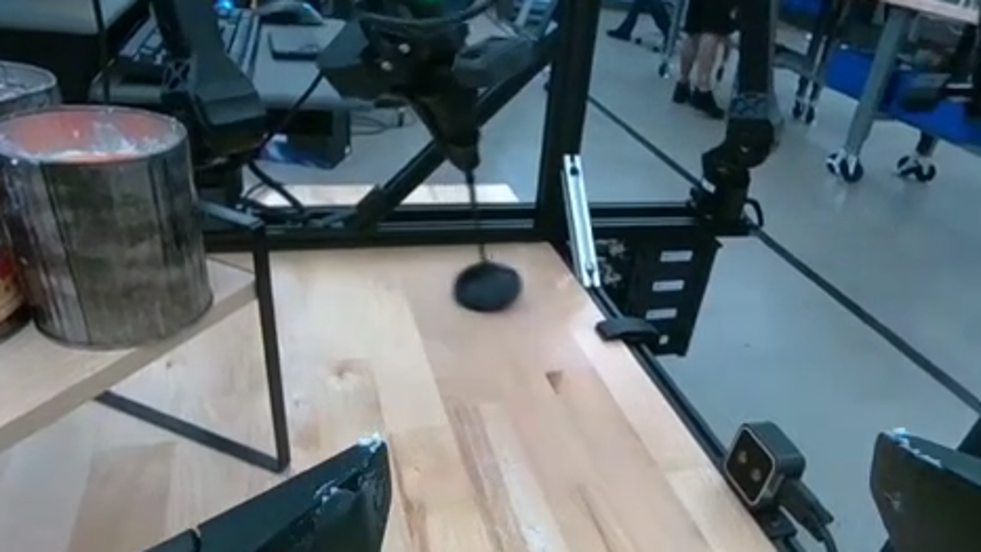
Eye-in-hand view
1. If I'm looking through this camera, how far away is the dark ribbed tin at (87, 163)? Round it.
approx. 27cm
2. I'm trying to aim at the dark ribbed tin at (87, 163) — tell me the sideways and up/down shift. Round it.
left: 20cm; up: 3cm
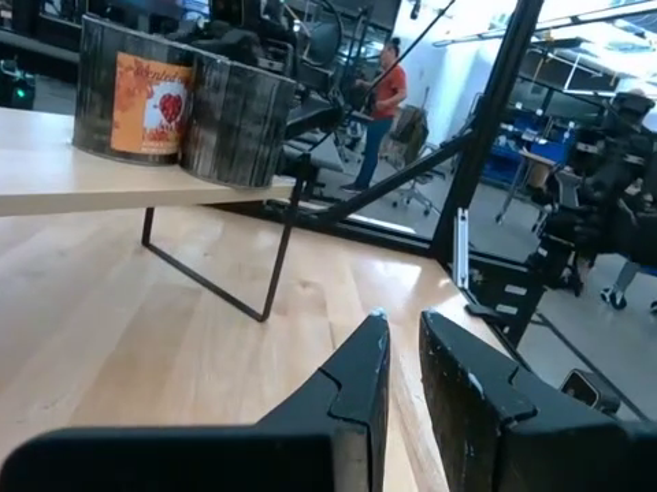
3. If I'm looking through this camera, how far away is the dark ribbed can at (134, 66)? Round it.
approx. 30cm
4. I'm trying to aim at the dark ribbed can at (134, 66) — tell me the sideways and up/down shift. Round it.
left: 16cm; up: 7cm
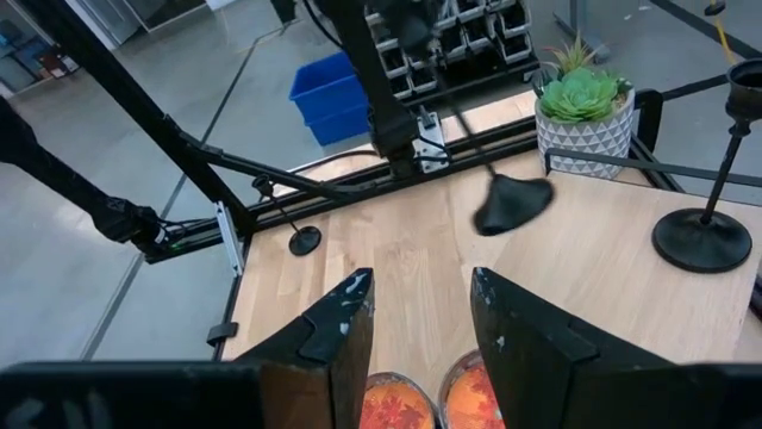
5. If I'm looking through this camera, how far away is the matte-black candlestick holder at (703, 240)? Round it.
approx. 33cm
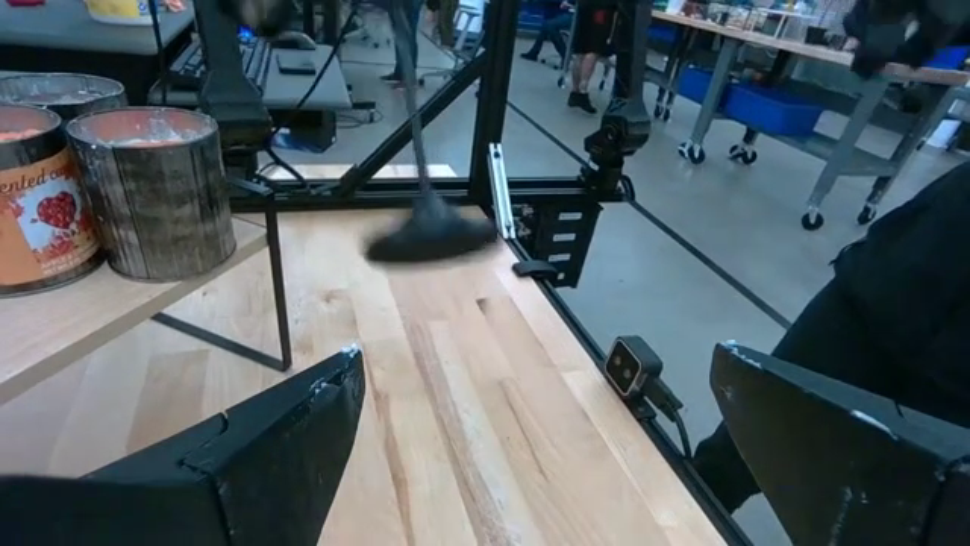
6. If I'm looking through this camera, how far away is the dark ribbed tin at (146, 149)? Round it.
approx. 27cm
